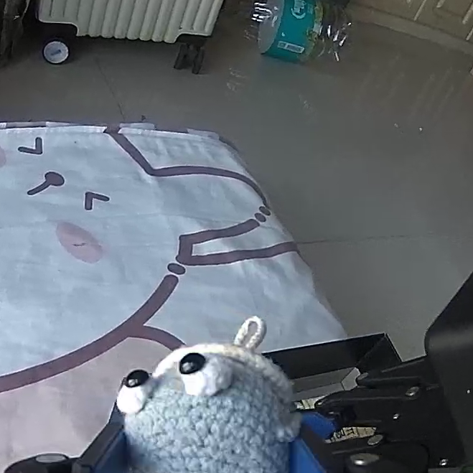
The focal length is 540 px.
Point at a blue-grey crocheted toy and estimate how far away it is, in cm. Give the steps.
Position in the image: (211, 423)
Endpoints: (128, 446), (288, 454)
Span in pixels = sqrt((288 - 128)^2 + (454 - 446)^2) = 160 px
True span: about 4.0 cm
Distance from the camera = focal length * true span / span in pixels = 540 * 4.0 / 160 = 13.5 cm
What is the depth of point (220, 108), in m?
0.947
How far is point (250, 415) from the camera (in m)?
0.128
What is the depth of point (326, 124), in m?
1.033
